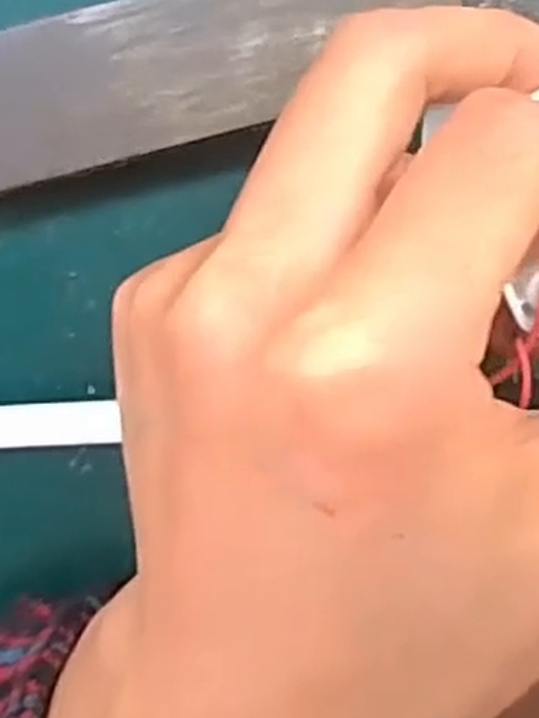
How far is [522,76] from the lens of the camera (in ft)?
0.492

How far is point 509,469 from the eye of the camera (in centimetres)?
12.4

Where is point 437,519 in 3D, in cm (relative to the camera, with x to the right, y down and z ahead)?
(2.0, 1.9, 12.0)

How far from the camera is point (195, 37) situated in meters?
0.169

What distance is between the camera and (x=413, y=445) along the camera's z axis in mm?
115

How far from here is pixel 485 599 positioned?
0.131m

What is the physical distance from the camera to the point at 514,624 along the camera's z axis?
13.5cm

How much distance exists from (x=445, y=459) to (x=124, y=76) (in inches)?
3.68

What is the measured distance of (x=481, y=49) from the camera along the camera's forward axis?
14.2 centimetres

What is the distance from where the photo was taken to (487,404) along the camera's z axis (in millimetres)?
123

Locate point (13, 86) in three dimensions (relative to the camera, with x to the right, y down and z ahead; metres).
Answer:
(-0.045, -0.048, 0.172)

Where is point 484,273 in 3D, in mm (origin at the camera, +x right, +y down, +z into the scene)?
(26, -10, 119)

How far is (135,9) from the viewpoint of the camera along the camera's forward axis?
17.0cm
